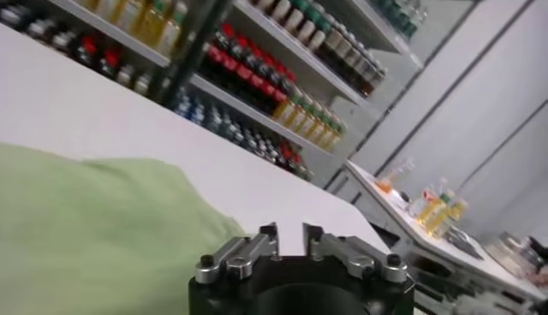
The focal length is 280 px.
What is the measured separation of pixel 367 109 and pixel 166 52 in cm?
104.6

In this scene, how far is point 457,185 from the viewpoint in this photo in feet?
9.877

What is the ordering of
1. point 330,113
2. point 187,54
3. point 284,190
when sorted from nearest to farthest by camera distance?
point 284,190 → point 187,54 → point 330,113

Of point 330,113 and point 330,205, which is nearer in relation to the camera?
point 330,205

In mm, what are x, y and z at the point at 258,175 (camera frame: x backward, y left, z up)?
(-543, 31, -25)

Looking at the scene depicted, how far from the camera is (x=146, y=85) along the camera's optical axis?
118.7 cm

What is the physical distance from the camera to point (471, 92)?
2.457 m

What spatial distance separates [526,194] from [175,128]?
4.342 m

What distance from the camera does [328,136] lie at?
5.083 feet

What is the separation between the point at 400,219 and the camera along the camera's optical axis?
3.652 feet

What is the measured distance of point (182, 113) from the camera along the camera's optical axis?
4.068 ft

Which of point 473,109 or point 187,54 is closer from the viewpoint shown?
point 187,54

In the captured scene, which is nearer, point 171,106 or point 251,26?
point 171,106

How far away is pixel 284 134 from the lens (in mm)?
1438

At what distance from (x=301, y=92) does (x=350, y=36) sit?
0.354 metres

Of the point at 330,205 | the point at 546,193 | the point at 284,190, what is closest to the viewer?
the point at 284,190

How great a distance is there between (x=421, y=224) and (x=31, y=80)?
1.392m

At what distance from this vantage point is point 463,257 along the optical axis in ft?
4.177

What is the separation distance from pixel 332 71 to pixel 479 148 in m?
2.297

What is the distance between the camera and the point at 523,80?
8.337ft

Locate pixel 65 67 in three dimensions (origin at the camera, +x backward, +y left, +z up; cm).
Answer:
(-40.9, 30.5, 13.9)

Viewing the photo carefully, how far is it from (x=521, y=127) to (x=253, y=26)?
116.61 inches

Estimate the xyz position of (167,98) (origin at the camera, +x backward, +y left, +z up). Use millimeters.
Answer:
(-1104, 418, 247)
